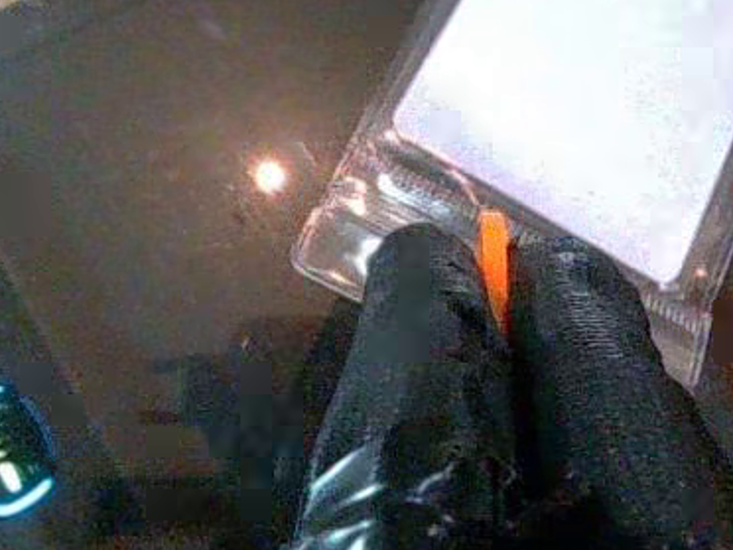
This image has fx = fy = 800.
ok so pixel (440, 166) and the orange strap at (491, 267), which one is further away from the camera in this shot Pixel (440, 166)
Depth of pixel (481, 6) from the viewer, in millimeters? Roughly 127 millimeters
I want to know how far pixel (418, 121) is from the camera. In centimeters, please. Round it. Roughly 12 centimeters
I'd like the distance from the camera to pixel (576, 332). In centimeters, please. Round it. Roughly 7 centimeters
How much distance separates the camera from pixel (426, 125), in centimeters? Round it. Roughly 12 centimeters
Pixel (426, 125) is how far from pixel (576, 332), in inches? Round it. Roughly 2 inches
